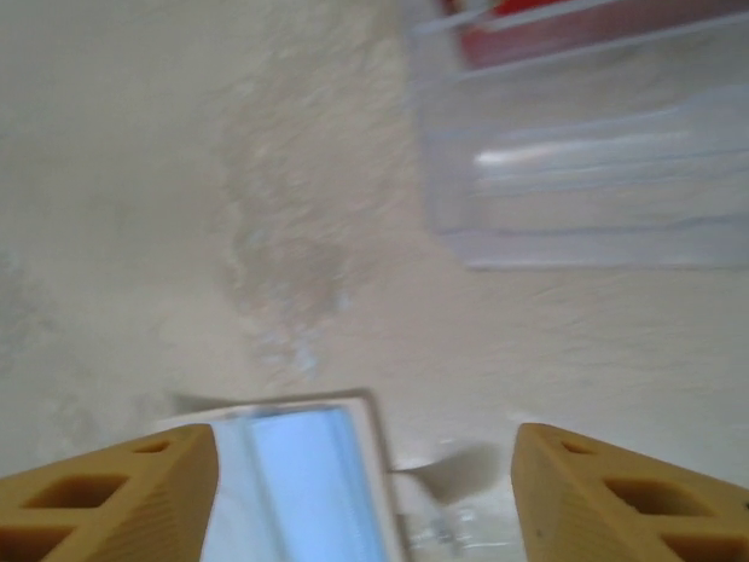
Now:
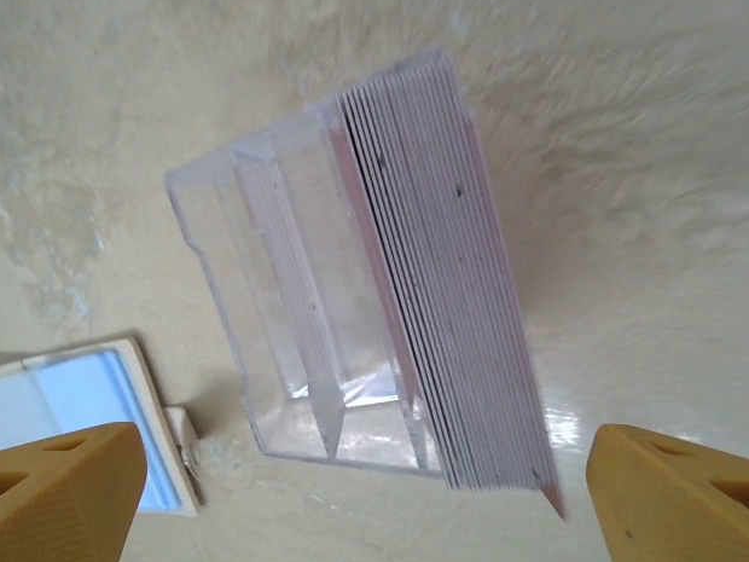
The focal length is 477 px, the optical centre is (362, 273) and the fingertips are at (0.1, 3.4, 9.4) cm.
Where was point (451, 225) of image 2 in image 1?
out of view
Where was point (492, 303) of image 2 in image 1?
out of view
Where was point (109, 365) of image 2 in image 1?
[334, 423]
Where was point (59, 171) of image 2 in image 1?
[310, 229]
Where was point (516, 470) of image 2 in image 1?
out of view
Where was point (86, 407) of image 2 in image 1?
[298, 464]
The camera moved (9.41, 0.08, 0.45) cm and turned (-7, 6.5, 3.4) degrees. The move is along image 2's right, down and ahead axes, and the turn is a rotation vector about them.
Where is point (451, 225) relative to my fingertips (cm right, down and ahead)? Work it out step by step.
Match in image 1: out of view, so can't triangulate
Depth by eye ≈ 8.9 cm
Right of the camera = (x - centre x) · depth / focal length = (451 - 362) · 8.9 / 477 = 1.7 cm
Down from the camera = (y - centre y) · depth / focal length = (225 - 273) · 8.9 / 477 = -0.9 cm
From the fingertips = (right, down, depth) - fingertips = (1.7, -0.9, 8.9) - (0.1, 3.4, 9.4) = (1.6, -4.3, -0.5) cm
Is that point where the fingertips would close? no
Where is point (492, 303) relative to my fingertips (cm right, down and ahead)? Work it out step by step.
Match in image 1: out of view, so can't triangulate
Depth by eye ≈ 9.1 cm
Right of the camera = (x - centre x) · depth / focal length = (492 - 362) · 9.1 / 477 = 2.5 cm
Down from the camera = (y - centre y) · depth / focal length = (303 - 273) · 9.1 / 477 = 0.6 cm
From the fingertips = (right, down, depth) - fingertips = (2.5, 0.6, 9.1) - (0.1, 3.4, 9.4) = (2.4, -2.8, -0.3) cm
Is that point where the fingertips would close? no
